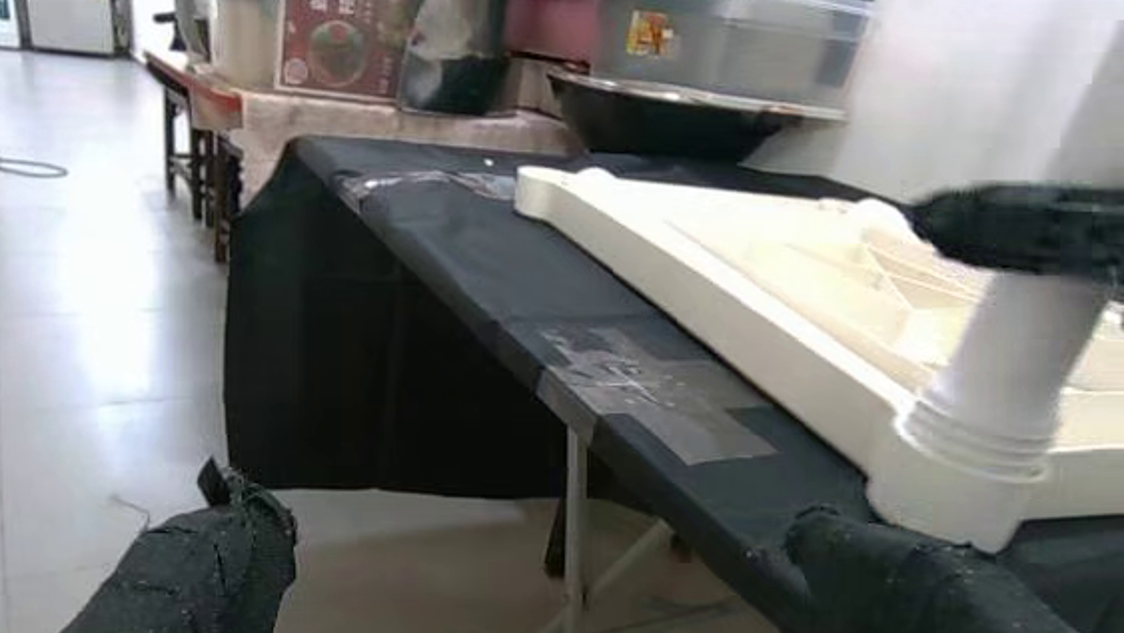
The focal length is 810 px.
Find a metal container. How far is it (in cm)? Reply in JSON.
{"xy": [727, 38], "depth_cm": 108.4}
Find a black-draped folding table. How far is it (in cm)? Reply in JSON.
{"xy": [446, 276], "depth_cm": 57.2}
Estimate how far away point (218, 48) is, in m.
1.315
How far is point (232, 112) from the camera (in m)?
1.221
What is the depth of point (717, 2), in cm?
107.0
